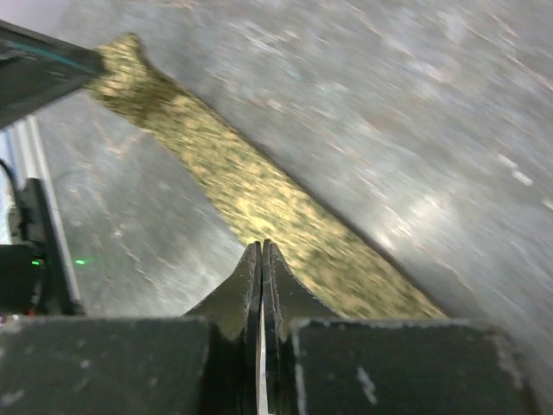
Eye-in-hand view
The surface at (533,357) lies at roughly 0.128m from the camera.
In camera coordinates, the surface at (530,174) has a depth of 0.133m.
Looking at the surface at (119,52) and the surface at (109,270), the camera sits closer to the surface at (119,52).
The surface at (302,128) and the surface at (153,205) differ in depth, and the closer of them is the surface at (302,128).
